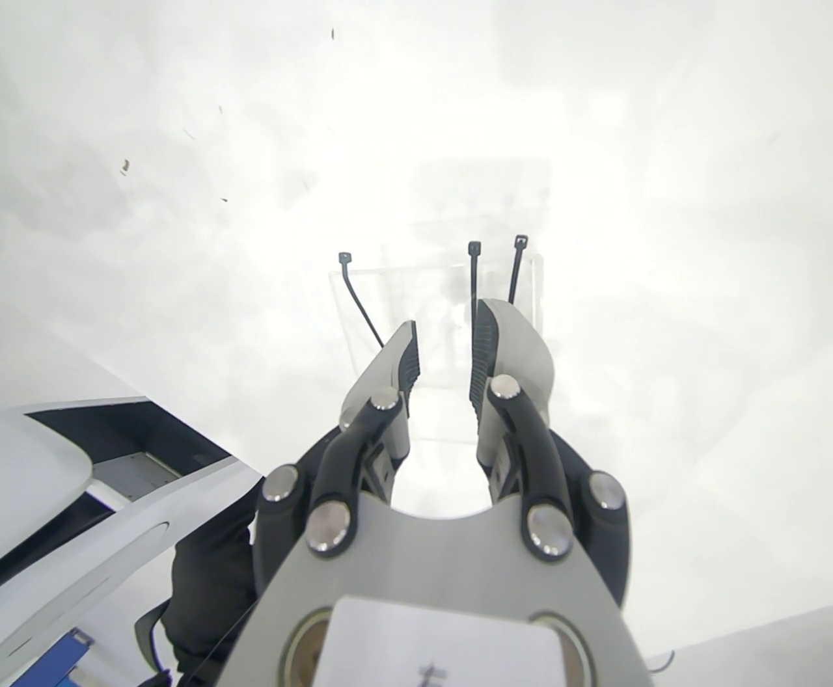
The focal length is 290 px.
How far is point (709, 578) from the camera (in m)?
0.186
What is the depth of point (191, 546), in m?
0.735
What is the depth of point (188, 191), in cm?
18.2
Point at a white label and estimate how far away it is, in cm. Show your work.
Pixel: (377, 643)
Edge pixels: (325, 641), (559, 641)
Size in the image = 559 - 325 = 234 px
Real size ~ 3.6 cm
Depth = focal length * real size / size in the image = 290 * 3.6 / 234 = 4.5 cm
